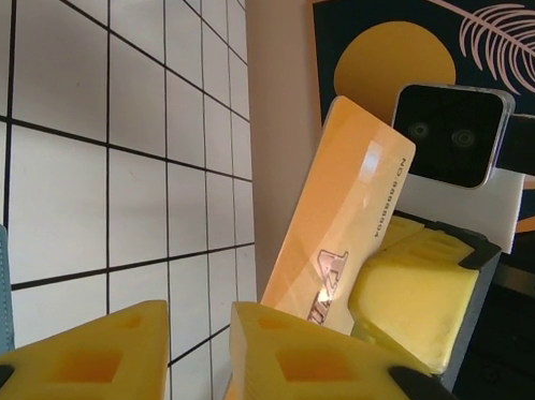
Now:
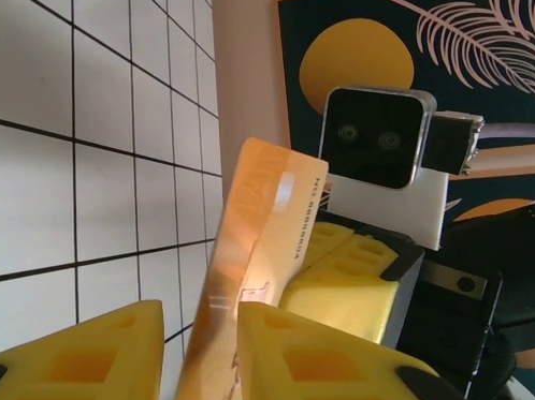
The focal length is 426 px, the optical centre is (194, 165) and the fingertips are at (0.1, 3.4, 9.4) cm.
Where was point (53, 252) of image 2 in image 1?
[85, 258]
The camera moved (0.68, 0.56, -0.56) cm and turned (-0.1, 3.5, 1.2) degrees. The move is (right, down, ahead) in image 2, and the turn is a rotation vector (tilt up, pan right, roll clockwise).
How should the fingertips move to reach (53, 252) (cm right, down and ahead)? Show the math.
Same point in image 1: (85, 258)
Lens distortion: small
Without the rotation = (85, 258) rotated by (0.1, -3.5, -1.2) degrees = (59, 261)
Shift in y = 261 - 252 = 9 px, too small to triangulate
Depth ≈ 31.0 cm
Right of the camera = (x - centre x) × depth / focal length = (53 - 194) × 31.0 / 426 = -10.3 cm
Down from the camera = (y - centre y) × depth / focal length = (252 - 165) × 31.0 / 426 = 6.3 cm
From the fingertips = (right, down, depth) - fingertips = (-10.3, 6.3, 31.0) - (0.1, 3.4, 9.4) = (-10.4, 2.9, 21.6) cm
Between the fingers? no
